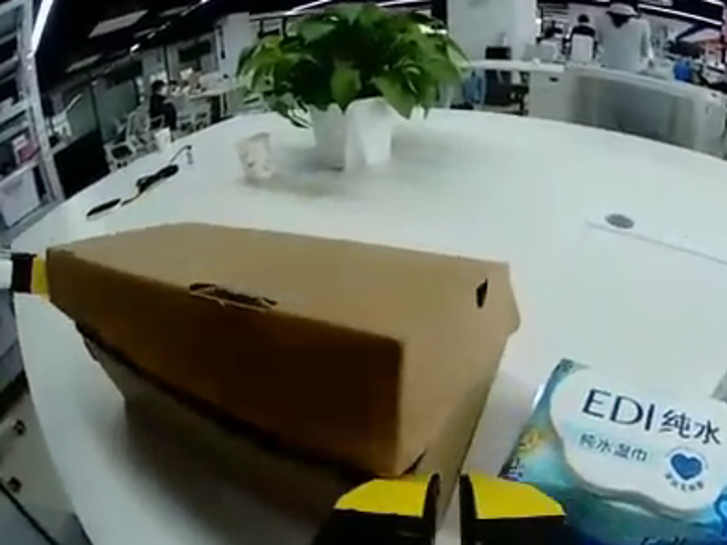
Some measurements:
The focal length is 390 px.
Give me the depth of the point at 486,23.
Approx. 433.5 centimeters

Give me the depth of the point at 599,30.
Approx. 188.5 centimeters

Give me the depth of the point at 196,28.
Approx. 509.7 centimeters

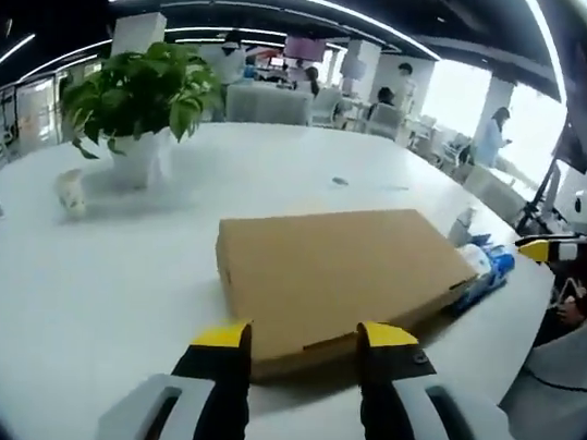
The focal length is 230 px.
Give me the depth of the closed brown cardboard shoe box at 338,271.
Approx. 21.3 centimeters

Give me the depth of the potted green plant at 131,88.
Approx. 27.4 centimeters

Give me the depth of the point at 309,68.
Approx. 271.9 centimeters

